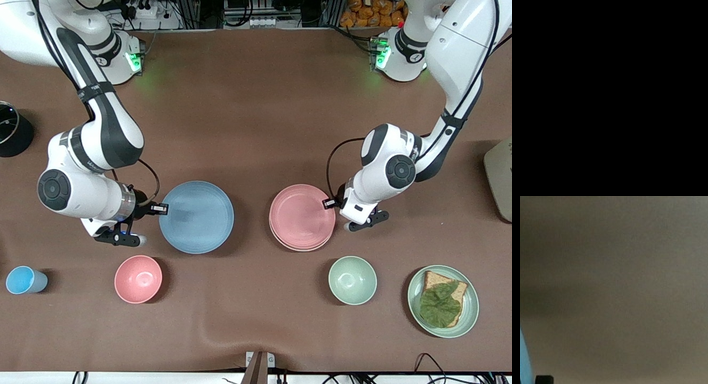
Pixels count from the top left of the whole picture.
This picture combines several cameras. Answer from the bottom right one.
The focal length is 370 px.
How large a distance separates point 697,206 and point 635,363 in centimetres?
14.2

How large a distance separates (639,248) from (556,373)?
140mm

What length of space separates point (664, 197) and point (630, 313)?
9.8 cm

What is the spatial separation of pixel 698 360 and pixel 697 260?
0.286 ft

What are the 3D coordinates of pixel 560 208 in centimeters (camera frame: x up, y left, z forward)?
(6.3, 4.1, 28.0)

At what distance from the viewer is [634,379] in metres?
0.336

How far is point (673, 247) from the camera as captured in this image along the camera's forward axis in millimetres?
287

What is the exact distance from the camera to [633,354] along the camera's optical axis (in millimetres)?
327

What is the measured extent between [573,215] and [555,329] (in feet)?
0.335

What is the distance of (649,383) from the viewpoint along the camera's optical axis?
33.7cm

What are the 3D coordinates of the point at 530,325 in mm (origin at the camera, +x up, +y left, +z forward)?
(-31, 73, 322)

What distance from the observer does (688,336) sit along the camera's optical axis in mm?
315

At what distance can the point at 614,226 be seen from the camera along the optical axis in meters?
0.283

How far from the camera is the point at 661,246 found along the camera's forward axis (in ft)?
0.943

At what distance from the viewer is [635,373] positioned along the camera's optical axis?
33.4 cm

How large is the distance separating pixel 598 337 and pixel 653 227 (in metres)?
0.105

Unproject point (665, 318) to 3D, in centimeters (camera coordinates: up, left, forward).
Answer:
(-2.2, -4.0, 31.1)

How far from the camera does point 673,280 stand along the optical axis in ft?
0.976
